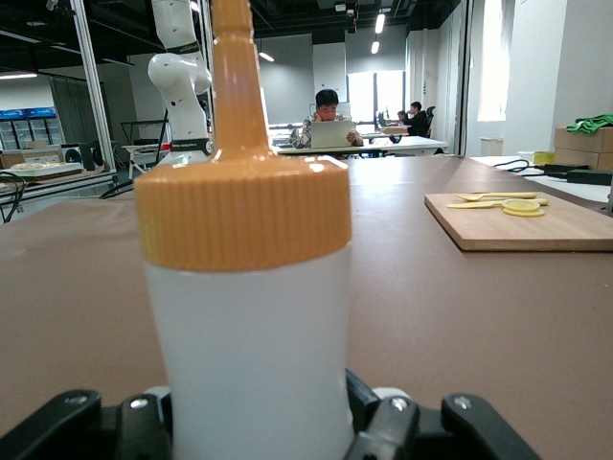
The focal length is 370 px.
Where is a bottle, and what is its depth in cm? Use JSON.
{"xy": [250, 335], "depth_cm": 7.2}
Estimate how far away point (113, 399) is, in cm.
24.4
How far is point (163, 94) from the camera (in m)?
1.09
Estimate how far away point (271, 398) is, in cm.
7.6
